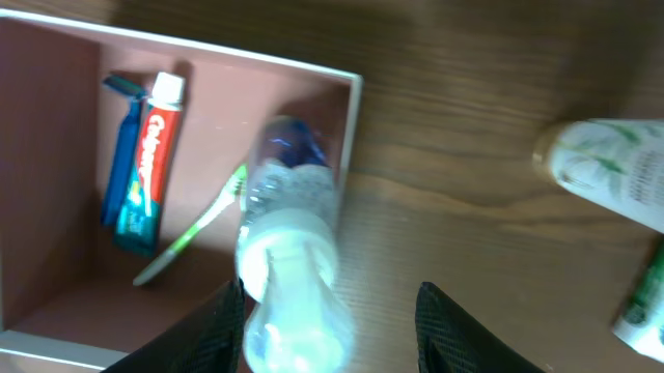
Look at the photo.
Centring the bottle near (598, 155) horizontally in the photo means moving it to the left.
The side of the image the bottle must move toward to reach the box near (79, 317) is the left.
Given the location of the frosted cap near (169, 83), the move that brings the box near (79, 317) there in camera terms is 64 millimetres right, 163 millimetres up and 1 millimetre back.
the on-screen vertical direction for getting the toothpaste tube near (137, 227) to the box near (79, 317) is down
The vertical direction in the picture that takes the bottle to the box near (79, 317) is down.
